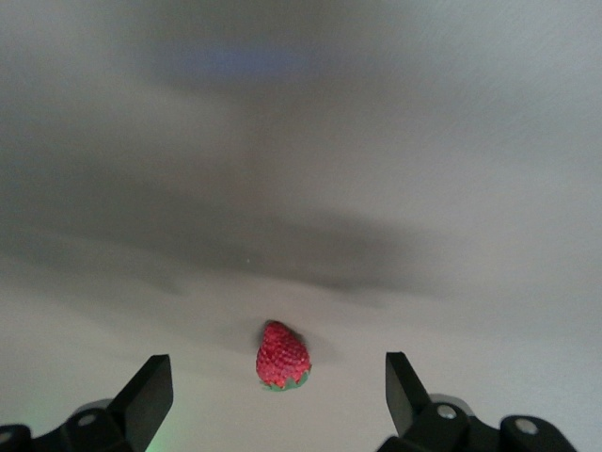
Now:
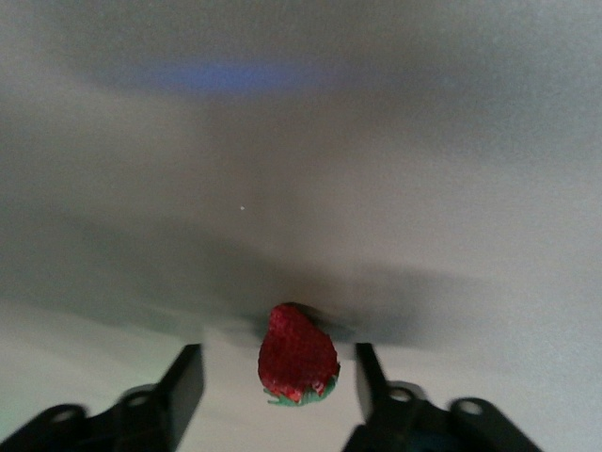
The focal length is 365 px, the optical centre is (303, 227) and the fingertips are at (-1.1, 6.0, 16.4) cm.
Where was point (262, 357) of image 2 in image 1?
[259, 358]
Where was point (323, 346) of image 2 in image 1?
[302, 350]
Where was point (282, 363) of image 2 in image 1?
[272, 363]
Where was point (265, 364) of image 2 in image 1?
[261, 363]
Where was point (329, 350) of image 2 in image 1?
[304, 354]
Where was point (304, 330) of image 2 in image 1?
[288, 340]
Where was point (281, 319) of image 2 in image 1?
[273, 333]
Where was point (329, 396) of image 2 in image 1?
[304, 384]
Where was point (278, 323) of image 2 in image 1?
[271, 335]
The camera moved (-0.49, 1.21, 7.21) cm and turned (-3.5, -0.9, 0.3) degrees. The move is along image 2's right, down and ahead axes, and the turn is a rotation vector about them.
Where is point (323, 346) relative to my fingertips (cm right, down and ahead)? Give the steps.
In image 1: (302, 350)
Lens distortion: small
Without the rotation = (302, 350) rotated by (3.5, 0.9, -0.3) degrees = (308, 326)
Shift in y = 326 - 346 = -20 px
Pixels from centre = 326 - 227 = 99 px
Depth = (focal length * move down - pixels from centre * move ahead) / shift = (365 * 1.21 - 99 * 7.21) / (-20) = (441.65 - 713.79) / (-20) = -272.14 / (-20) = 13.6 cm
Right of the camera = (x - centre x) * depth / focal length = (323 - 303) * 13.6 / 365 = 0.7 cm
Down from the camera = (y - centre y) * depth / focal length = (346 - 227) * 13.6 / 365 = 4.4 cm
From the fingertips = (right, down, depth) - fingertips = (0.7, 4.4, 13.6) - (-1.1, 6.0, 16.4) = (1.8, -1.6, -2.8) cm
Between the fingers? no
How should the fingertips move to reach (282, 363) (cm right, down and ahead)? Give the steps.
In image 1: (272, 363)
Lens distortion: small
Without the rotation = (272, 363) rotated by (3.5, 0.9, -0.3) degrees = (279, 338)
Shift in y = 338 - 363 = -25 px
Pixels from centre = 338 - 227 = 111 px
Depth = (focal length * move down - pixels from centre * move ahead) / shift = (365 * 1.21 - 111 * 7.21) / (-25) = (441.65 - 800.31) / (-25) = -358.66 / (-25) = 14.3 cm
Right of the camera = (x - centre x) * depth / focal length = (282 - 303) * 14.3 / 365 = -0.8 cm
Down from the camera = (y - centre y) * depth / focal length = (363 - 227) * 14.3 / 365 = 5.3 cm
From the fingertips = (right, down, depth) - fingertips = (-0.8, 5.3, 14.3) - (-1.1, 6.0, 16.4) = (0.3, -0.7, -2.1) cm
Between the fingers? yes
